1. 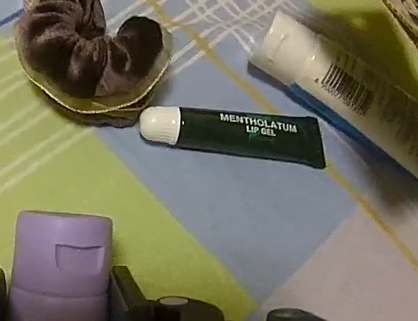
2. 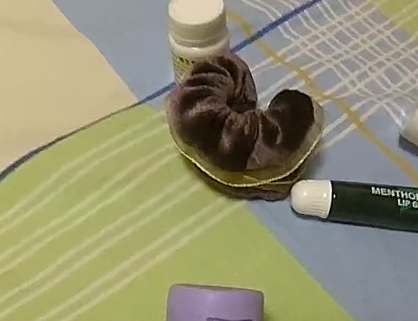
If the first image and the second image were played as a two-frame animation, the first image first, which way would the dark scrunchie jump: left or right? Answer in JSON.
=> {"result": "right"}
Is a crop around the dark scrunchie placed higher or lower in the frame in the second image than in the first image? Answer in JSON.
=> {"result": "lower"}
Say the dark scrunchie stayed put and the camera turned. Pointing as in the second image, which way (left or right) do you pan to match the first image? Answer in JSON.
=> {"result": "right"}
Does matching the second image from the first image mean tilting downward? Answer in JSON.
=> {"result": "no"}
